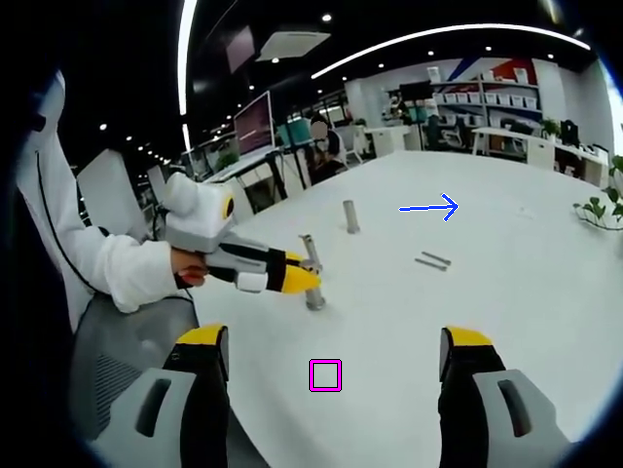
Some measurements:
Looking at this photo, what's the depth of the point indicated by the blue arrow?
approximately 15.5 in
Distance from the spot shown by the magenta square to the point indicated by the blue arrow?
approximately 16.7 in
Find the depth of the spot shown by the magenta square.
approximately 7.0 in
